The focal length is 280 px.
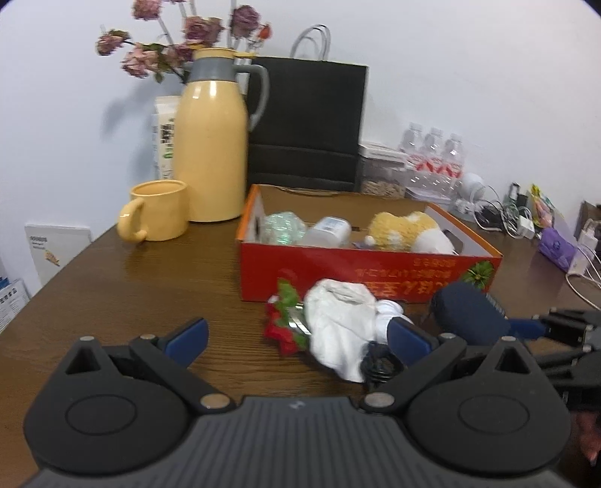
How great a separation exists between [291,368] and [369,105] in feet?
2.131

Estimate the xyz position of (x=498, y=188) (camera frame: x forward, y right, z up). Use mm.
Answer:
(715, 640, 199)

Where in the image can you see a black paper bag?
(304,124)

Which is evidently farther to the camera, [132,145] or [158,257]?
[132,145]

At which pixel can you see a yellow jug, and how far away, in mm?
[213,149], 433 mm

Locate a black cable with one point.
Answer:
(375, 360)

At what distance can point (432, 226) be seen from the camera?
1.146 ft

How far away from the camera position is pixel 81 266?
31.6cm

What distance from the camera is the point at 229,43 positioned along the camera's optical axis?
435mm

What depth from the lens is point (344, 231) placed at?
339 mm

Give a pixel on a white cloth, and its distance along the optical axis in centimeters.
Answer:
(338, 322), 22.3 centimeters

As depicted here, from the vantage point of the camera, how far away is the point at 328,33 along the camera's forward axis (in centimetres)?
54.1

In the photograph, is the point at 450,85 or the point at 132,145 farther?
the point at 132,145

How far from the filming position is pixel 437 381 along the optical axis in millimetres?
70

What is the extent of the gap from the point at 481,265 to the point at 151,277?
0.417m

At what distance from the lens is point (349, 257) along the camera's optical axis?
276 mm

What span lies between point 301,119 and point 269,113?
7.0 cm

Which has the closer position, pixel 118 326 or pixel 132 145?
pixel 118 326

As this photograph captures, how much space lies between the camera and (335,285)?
252mm

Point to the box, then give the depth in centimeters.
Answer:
(338, 266), 28.0 centimeters

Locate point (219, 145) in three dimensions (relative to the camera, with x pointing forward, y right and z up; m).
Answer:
(0.435, -0.132, 0.175)

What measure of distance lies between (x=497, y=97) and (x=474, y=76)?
104mm

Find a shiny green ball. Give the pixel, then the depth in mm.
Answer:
(282, 229), 367 mm
